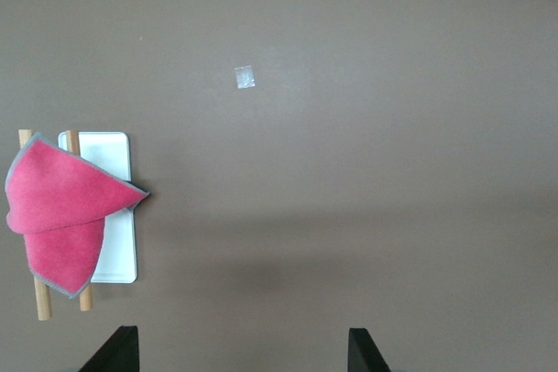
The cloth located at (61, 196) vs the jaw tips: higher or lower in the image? Higher.
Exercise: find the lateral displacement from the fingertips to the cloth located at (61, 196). 24.1cm left.
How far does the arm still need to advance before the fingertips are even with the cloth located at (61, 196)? 27.0cm.
